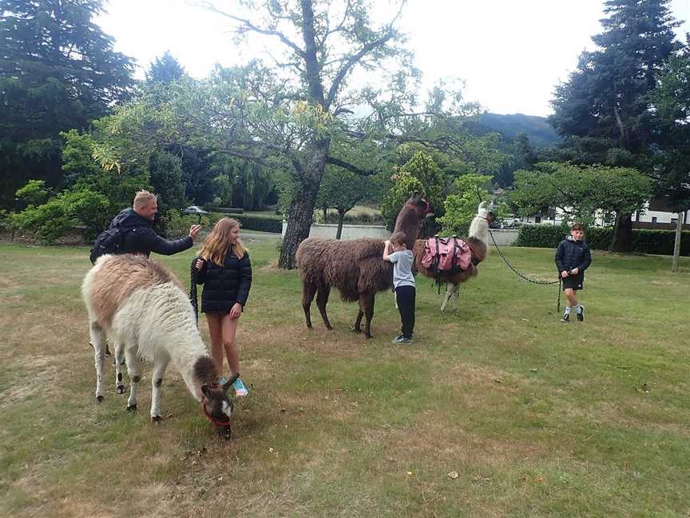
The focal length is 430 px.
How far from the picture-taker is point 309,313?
7141 millimetres

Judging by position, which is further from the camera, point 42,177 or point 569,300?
point 42,177

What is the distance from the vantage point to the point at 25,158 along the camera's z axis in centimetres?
2220

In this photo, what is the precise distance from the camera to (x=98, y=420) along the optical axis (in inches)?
154

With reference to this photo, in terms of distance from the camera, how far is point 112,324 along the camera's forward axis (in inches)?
158

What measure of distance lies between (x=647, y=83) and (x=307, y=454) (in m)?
22.7

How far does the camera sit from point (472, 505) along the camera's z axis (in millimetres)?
2842

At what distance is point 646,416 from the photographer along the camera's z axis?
418 centimetres

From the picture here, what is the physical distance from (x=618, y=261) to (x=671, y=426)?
17280 mm

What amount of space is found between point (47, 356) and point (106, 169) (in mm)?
5715

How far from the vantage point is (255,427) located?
3834 mm

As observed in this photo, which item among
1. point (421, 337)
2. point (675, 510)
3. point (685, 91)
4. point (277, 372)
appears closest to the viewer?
point (675, 510)

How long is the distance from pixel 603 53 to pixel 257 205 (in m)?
33.6

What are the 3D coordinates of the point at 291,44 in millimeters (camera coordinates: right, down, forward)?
(-1497, -5955, 12062)

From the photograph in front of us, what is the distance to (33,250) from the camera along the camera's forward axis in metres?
16.6

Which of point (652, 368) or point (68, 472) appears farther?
point (652, 368)

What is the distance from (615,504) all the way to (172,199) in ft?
76.8

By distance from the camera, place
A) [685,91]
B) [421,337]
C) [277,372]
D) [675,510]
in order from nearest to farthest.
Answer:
[675,510] < [277,372] < [421,337] < [685,91]

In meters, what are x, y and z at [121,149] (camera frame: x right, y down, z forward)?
(-5.24, -2.58, 10.20)

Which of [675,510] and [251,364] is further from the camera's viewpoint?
[251,364]

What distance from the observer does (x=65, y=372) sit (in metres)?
4.97

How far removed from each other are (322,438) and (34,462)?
7.13ft

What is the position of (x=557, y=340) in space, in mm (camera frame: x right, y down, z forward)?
(3245, 1241, 6648)
